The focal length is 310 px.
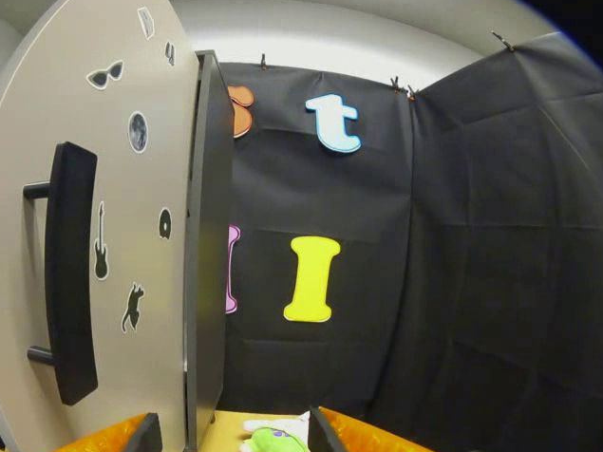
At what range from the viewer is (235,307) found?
739 mm

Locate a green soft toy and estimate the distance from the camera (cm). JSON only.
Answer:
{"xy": [275, 445], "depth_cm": 36.8}

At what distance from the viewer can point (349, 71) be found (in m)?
0.910

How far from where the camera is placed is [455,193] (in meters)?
0.725

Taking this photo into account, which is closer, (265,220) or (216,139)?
(216,139)

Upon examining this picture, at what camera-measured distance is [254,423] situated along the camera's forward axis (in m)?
0.431

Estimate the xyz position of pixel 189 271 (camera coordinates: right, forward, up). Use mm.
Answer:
(-127, 324, -57)

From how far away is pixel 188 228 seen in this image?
330 mm

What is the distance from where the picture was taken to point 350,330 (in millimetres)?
811

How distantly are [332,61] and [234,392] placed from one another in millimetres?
1234

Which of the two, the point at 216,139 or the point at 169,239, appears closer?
the point at 169,239

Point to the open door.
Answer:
[114,241]

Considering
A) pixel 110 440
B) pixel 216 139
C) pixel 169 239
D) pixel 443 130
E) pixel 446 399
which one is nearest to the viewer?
pixel 110 440

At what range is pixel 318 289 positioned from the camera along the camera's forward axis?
79.5 cm

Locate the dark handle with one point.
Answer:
(69,270)

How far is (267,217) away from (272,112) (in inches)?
13.65

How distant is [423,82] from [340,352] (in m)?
1.107

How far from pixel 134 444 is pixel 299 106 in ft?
2.977

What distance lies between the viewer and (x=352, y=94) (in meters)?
0.883

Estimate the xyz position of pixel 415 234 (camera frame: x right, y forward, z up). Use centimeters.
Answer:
(33.8, 85.3, -1.5)
